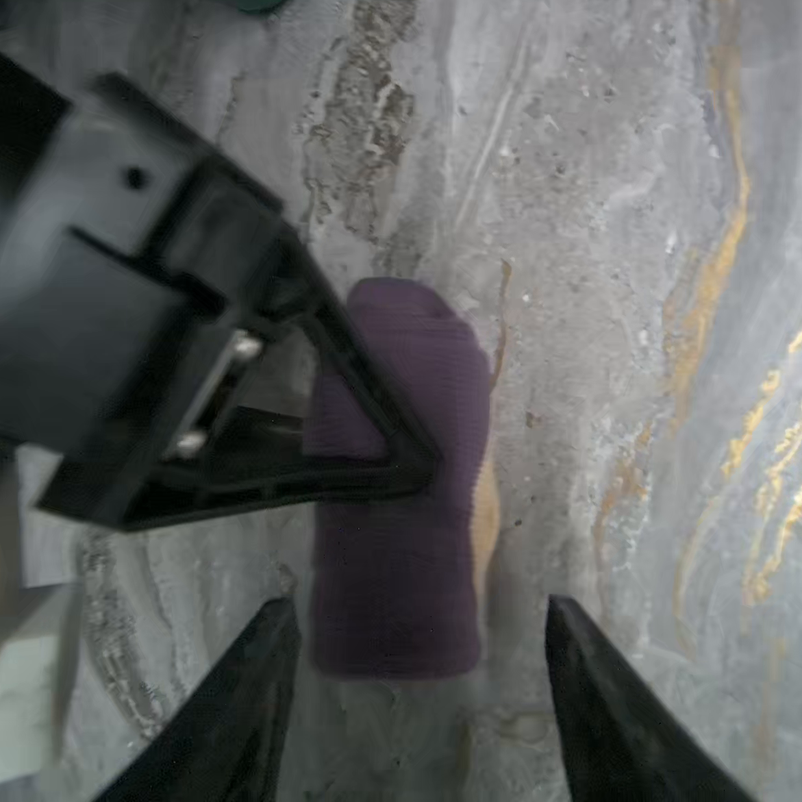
Query: Would the gripper still be short of the purple sock located at column 402, row 549 after advancing 0.06m in the direction it points? Write 1 for yes and 0 for no.
Result: 0
Query: Work out how far left or right the purple sock located at column 402, row 549 is from the claw.
Result: Estimate: 0.005m left.
